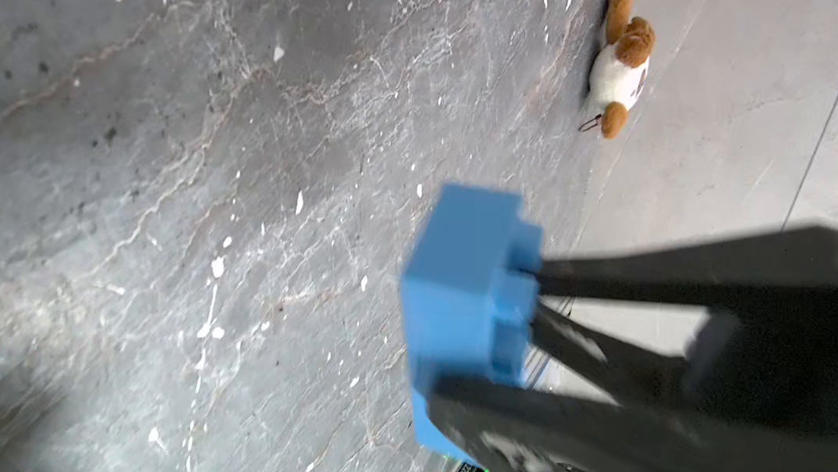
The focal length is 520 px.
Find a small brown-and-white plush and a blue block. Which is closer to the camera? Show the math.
Small brown-and-white plush: pixel (618, 73), depth ≈ 40.9 cm
Blue block: pixel (477, 252), depth ≈ 10.5 cm
Comparison: 10.5 < 40.9
Answer: blue block
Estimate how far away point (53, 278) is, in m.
0.112
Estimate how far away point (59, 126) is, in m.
0.104
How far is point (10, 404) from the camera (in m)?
0.112
